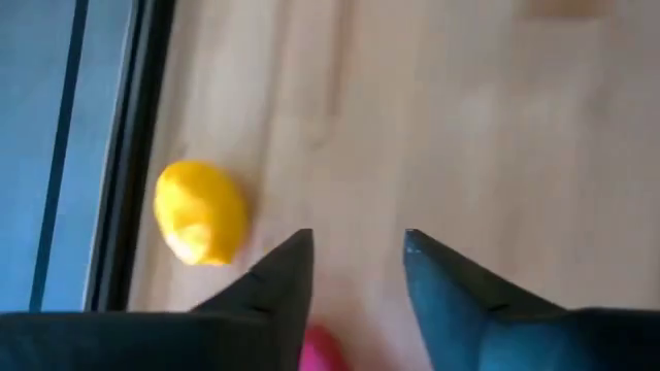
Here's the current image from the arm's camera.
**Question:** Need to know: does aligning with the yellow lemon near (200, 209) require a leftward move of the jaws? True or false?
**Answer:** True

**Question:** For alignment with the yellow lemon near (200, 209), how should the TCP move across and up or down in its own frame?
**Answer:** 3.3 inches to the left, then 0.8 inches down

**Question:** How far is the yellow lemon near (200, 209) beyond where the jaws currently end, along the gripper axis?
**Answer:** Approx. 3.0 inches

